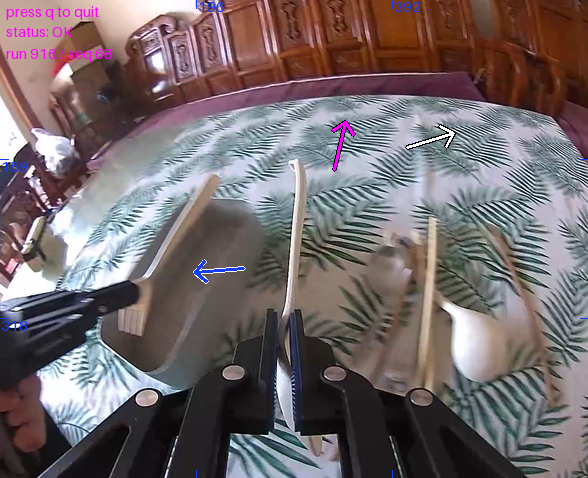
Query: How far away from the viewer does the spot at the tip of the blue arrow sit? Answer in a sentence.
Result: Seen from the camera, the spot at the tip of the blue arrow lies at a depth of 32.3 cm.
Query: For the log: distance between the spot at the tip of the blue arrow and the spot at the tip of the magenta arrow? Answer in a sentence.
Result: Measured in 3D, the distance from the spot at the tip of the blue arrow to the spot at the tip of the magenta arrow is 38.3 cm.
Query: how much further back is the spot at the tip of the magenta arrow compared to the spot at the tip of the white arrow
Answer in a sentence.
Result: The spot at the tip of the magenta arrow sits deeper in the scene than the spot at the tip of the white arrow, by 9.7 cm.
